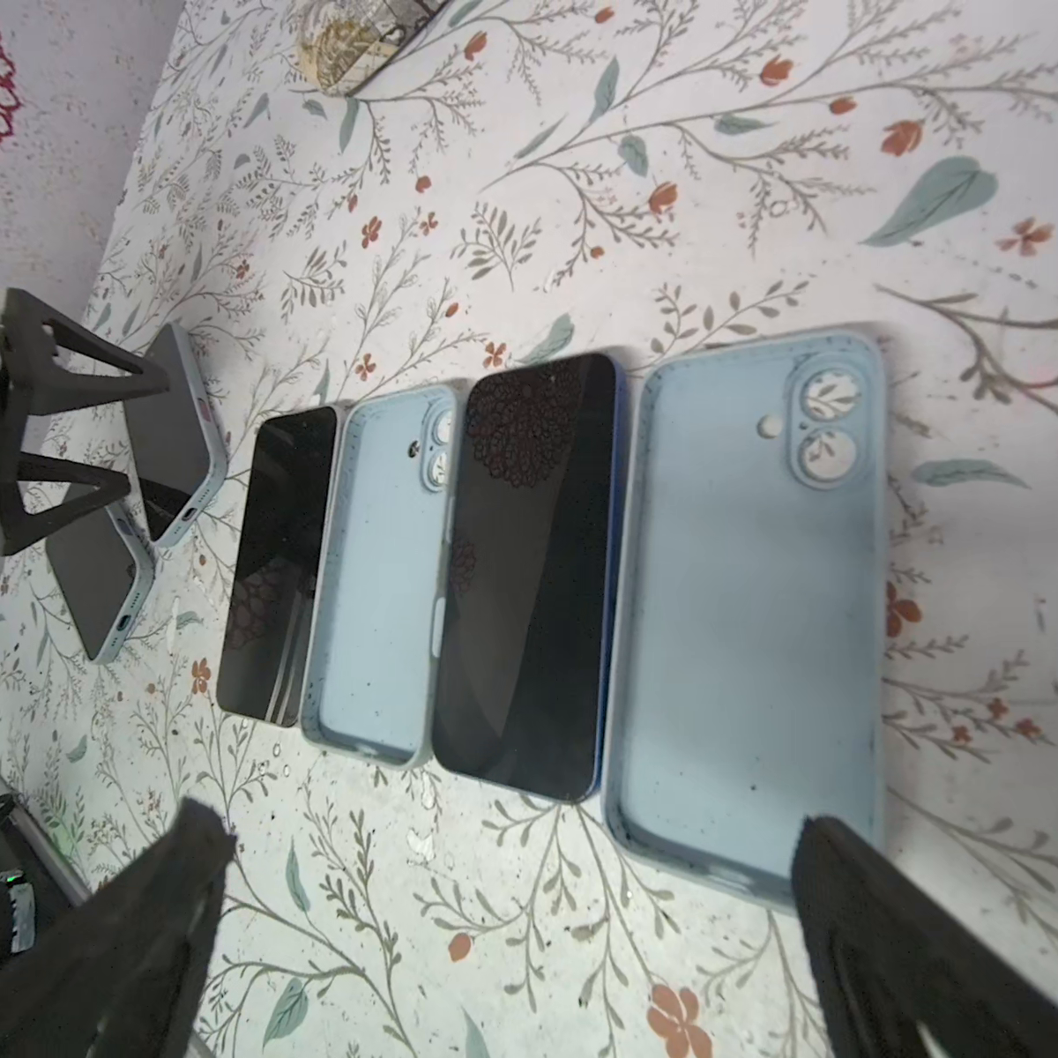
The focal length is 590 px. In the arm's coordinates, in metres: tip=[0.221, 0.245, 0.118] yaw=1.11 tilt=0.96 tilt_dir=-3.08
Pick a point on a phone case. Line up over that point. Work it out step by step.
Phone case: at (752, 567)
Where the gripper would land: (708, 792)
Offset right in the picture ≈ 0.020 m
Offset up in the picture ≈ 0.060 m
Picture right, in the arm's axes = (cos(yaw), sin(yaw)) = (cos(1.11), sin(1.11)) = (0.445, 0.896)
Picture up, in the arm's axes = (-sin(yaw), cos(yaw)) = (-0.896, 0.445)
Move = offset right × picture right + offset up × picture up = 0.020 × (0.445, 0.896) + 0.060 × (-0.896, 0.445) = (-0.045, 0.045) m
Target = tip + move = (0.221, 0.245) + (-0.045, 0.045) = (0.176, 0.290) m
Length of the move = √((-0.045)² + 0.045²) = 0.064 m
Lined up before moving (within 0.02 m)? 0.064 ≥ 0.02, so no
